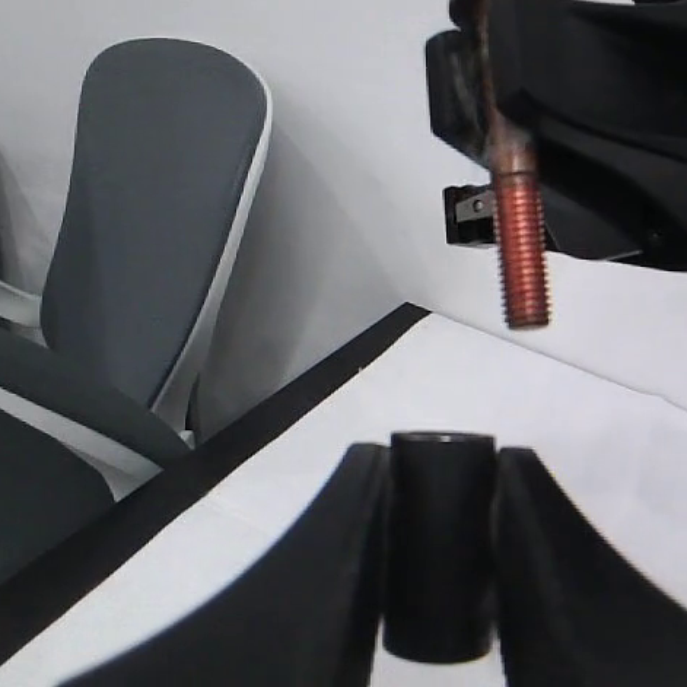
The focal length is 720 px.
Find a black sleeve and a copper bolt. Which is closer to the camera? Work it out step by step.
Black sleeve: at (438, 569), depth ≈ 10.2 cm
Copper bolt: at (519, 237), depth ≈ 13.5 cm
Comparison: 10.2 < 13.5
Closer to the camera: black sleeve
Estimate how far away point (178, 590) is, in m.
0.463
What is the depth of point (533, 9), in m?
0.129
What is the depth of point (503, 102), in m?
0.133
